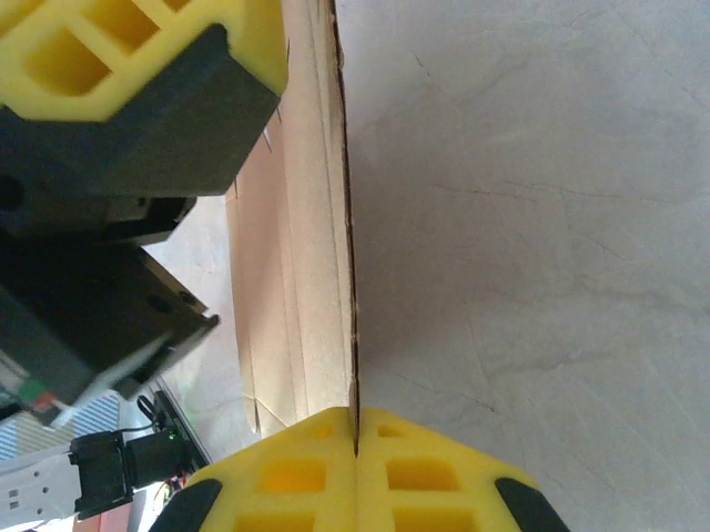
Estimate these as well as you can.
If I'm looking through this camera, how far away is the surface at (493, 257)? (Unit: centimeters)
22.6
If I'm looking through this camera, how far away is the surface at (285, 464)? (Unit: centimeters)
7.2
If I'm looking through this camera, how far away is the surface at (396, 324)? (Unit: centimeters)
28.0
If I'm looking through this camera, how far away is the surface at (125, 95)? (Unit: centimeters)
6.7
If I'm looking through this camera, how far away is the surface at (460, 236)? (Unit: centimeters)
24.0
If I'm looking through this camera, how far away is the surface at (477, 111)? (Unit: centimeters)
22.9
